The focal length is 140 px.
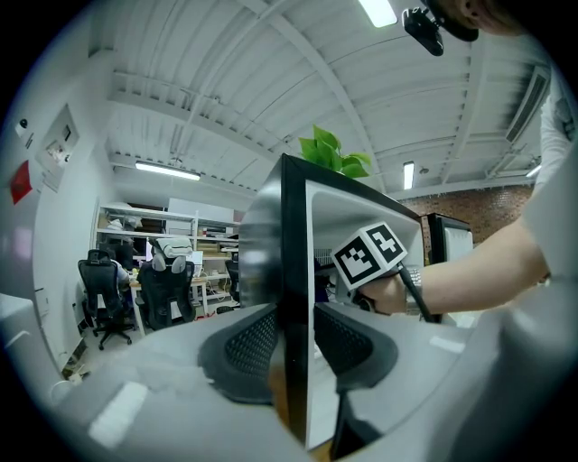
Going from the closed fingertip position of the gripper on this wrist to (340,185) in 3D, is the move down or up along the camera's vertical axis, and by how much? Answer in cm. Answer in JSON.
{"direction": "up", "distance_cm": 10.6}

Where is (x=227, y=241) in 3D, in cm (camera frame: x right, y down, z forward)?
(-161.3, 15.5, 307.9)

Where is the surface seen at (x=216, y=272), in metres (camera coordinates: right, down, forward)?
(-1.848, 0.904, 2.916)

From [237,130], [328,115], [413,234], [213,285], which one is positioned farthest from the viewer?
[213,285]

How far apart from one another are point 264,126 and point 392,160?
2483 mm

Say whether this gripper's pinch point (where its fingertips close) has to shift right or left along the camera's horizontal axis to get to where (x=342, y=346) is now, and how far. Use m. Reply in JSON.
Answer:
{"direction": "right", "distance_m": 0.023}

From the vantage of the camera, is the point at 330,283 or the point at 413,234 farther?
the point at 413,234

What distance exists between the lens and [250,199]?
13.076 ft

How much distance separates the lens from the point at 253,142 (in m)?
1.951

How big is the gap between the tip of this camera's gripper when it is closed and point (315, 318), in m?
0.026

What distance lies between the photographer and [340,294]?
21.5cm

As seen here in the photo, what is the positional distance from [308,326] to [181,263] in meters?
1.278

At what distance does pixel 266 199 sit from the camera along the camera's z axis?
0.137 m

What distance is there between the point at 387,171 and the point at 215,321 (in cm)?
363.0

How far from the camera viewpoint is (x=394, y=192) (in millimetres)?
3188

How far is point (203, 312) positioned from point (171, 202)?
3026mm

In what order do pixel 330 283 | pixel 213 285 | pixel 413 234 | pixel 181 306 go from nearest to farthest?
pixel 330 283 → pixel 413 234 → pixel 181 306 → pixel 213 285

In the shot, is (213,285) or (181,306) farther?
(213,285)

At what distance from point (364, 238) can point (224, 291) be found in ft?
11.650

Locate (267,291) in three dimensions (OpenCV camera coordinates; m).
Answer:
(-0.025, 0.054, 0.123)

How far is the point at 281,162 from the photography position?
106mm

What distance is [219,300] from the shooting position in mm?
2704

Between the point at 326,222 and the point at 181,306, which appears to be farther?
the point at 181,306

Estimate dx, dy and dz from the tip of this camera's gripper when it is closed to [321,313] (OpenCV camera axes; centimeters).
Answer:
(1.4, 0.9, -1.2)

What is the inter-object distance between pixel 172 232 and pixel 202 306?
80.40 inches

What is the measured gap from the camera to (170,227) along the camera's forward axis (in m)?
2.683

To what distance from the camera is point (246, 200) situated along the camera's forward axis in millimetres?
3924
